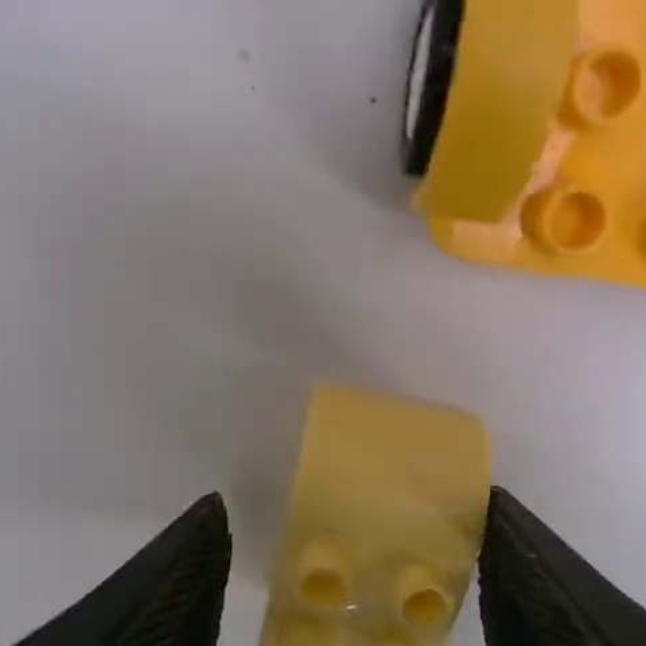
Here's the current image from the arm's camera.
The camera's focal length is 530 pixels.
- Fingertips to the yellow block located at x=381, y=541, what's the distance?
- 1.7 centimetres
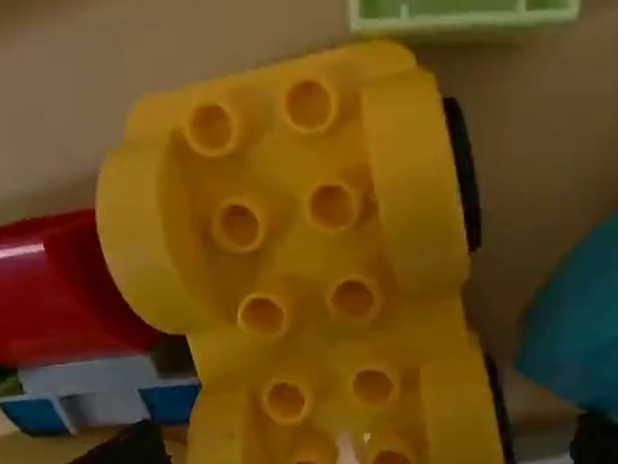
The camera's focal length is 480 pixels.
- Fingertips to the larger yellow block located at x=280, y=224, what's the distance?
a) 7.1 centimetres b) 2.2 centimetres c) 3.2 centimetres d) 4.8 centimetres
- d)
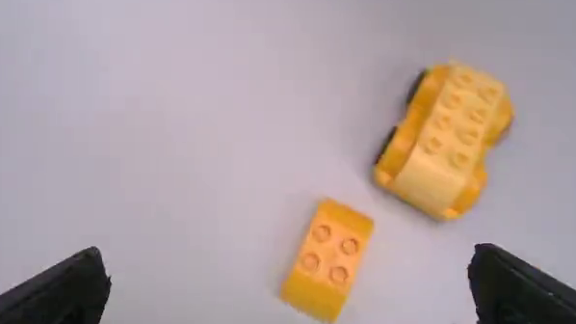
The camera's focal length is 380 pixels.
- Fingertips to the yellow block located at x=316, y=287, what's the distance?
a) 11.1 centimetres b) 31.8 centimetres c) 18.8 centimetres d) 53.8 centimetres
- a)
